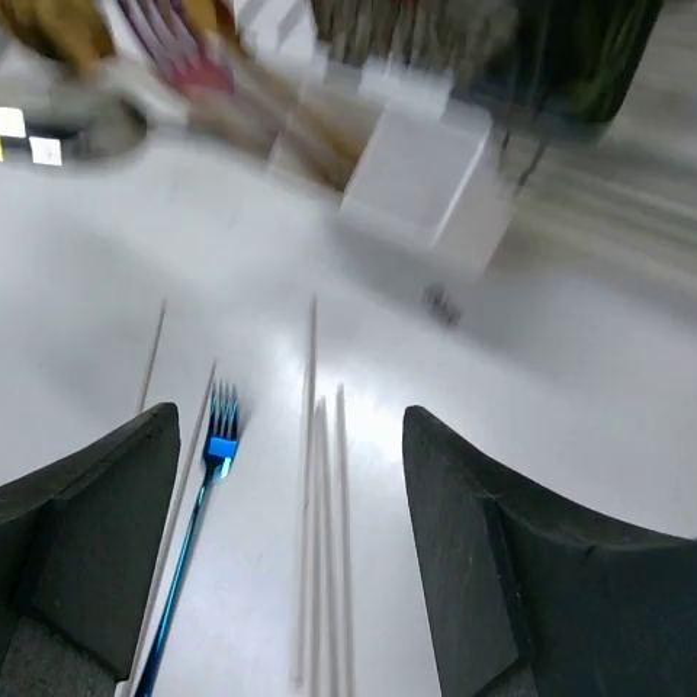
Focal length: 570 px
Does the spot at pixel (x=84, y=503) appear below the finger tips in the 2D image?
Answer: Yep
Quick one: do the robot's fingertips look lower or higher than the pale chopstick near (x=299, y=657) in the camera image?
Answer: Higher
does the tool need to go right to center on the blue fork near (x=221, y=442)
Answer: Nope
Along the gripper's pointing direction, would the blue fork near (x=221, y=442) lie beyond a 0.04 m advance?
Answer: Yep
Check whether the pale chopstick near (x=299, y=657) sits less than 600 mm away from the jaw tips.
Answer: Yep
